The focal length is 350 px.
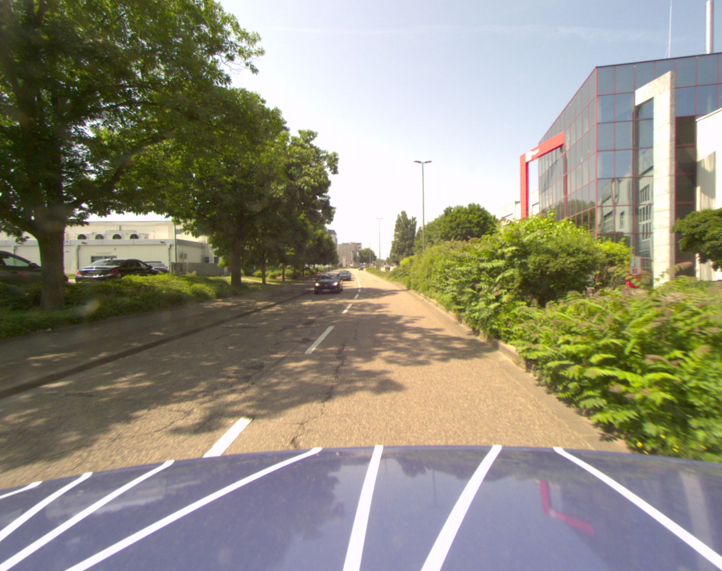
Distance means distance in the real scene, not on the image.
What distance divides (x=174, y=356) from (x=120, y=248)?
125 ft

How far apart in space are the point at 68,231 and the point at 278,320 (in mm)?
6303

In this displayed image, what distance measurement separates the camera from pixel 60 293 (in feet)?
34.7

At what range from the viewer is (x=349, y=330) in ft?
31.8

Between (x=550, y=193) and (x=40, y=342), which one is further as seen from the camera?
(x=550, y=193)

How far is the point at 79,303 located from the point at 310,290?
1563cm

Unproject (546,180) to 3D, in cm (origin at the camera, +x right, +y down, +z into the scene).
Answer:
(2310, -1294, 4151)

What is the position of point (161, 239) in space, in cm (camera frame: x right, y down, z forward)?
(-2454, -582, 4456)

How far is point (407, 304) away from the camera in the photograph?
15.4 metres

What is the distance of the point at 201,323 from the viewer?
1113 cm

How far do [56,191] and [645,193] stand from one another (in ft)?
117

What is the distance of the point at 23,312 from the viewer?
10.1 m

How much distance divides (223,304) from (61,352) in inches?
346

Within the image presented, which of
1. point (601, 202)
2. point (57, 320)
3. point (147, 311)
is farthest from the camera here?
point (601, 202)

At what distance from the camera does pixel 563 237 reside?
7085mm

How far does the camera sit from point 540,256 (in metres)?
6.18

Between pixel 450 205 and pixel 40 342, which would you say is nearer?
pixel 40 342

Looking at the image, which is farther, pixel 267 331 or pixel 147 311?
pixel 147 311

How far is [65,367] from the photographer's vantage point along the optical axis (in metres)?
6.45

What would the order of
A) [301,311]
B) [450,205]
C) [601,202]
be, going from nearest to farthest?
[301,311]
[601,202]
[450,205]

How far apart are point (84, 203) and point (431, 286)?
13.5 meters

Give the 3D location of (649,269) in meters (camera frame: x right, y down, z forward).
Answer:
(23.14, -1.32, 26.58)

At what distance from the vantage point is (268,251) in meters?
28.7
